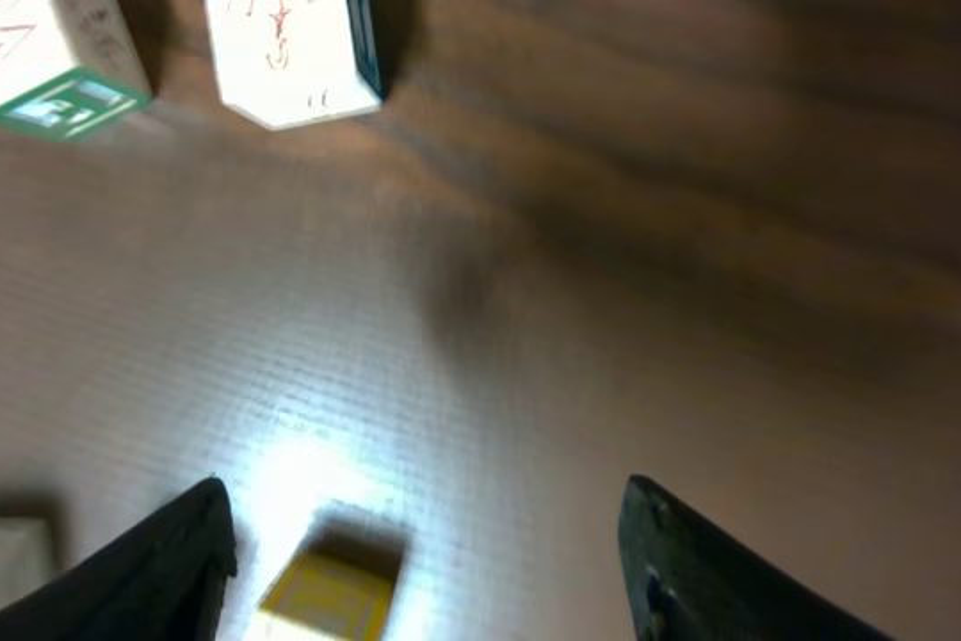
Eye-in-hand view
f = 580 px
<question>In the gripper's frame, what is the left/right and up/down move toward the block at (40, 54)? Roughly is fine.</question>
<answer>It needs 8 cm left and 7 cm up.</answer>
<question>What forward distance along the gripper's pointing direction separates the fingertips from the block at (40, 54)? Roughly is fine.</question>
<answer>Looks like 7 cm.</answer>
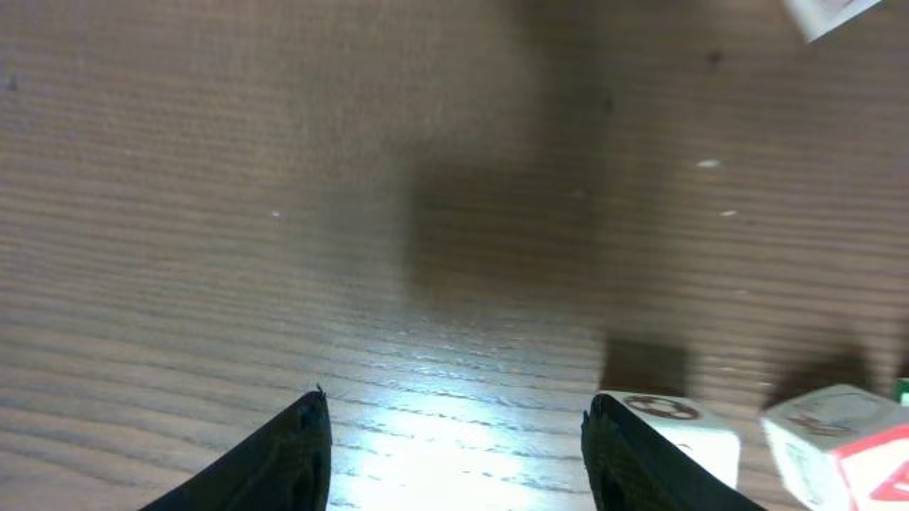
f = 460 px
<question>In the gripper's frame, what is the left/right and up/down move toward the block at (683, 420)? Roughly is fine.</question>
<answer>It needs 7 cm right and 3 cm down.</answer>
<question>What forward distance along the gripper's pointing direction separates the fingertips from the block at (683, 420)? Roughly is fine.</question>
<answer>Looks like 3 cm.</answer>
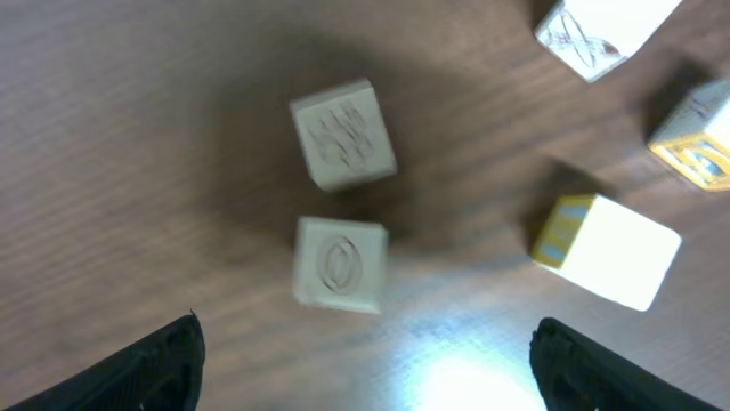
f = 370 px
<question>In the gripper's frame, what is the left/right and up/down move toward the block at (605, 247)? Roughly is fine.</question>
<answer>It needs 8 cm right and 0 cm up.</answer>
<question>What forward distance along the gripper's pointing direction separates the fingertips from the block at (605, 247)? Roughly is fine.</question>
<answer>Looks like 4 cm.</answer>
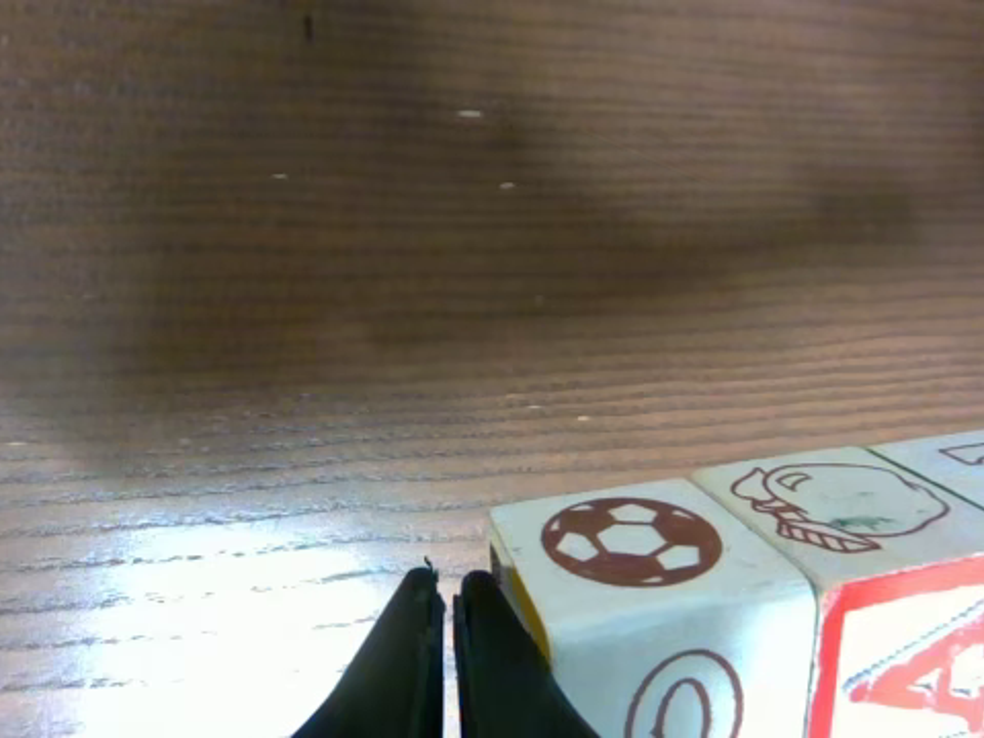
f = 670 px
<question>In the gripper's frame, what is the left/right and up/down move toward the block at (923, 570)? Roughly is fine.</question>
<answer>It needs 6 cm right and 2 cm up.</answer>
